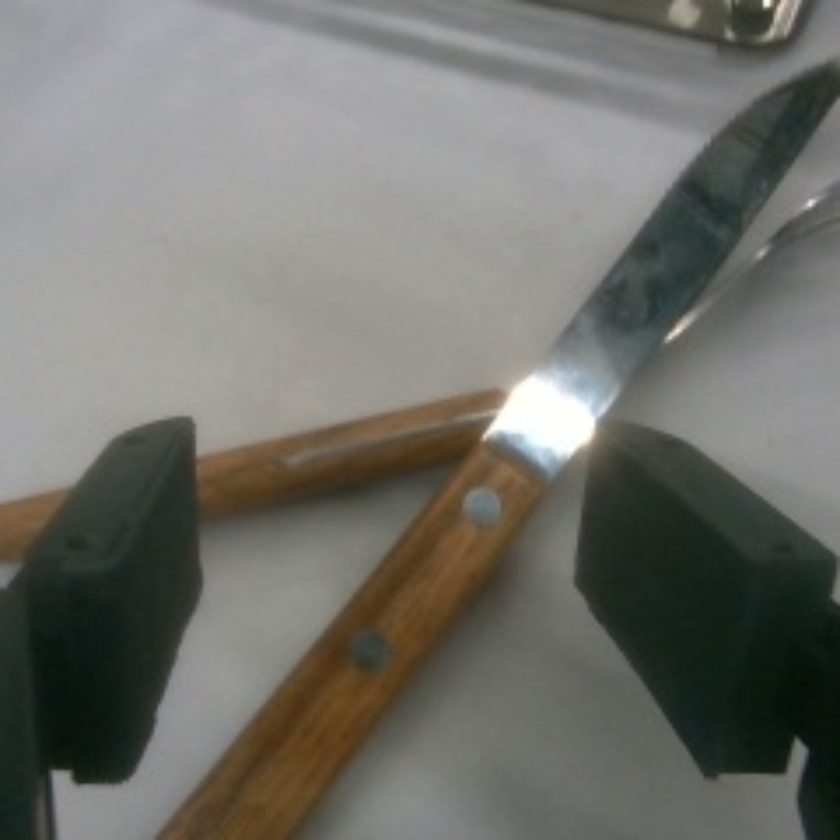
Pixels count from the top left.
**If the photo were read like a map with north at the top, which of the knife located at (x=278, y=768) or the steel blade located at (x=649, y=288) would be further south?
(1) the steel blade
(2) the knife**
2

**Discarding the one that sits lower in the picture, which of the steel blade located at (x=649, y=288) or the knife located at (x=278, y=768) is kept?
(1) the steel blade
(2) the knife**
1

**When passing the knife located at (x=278, y=768) over to the steel blade located at (x=649, y=288), does the object travel leftward in the photo?
(1) no
(2) yes**
1

**Excluding the object nearer the right edge of the view, which one remains, the steel blade located at (x=649, y=288) or the knife located at (x=278, y=768)?
(1) the knife
(2) the steel blade**
1

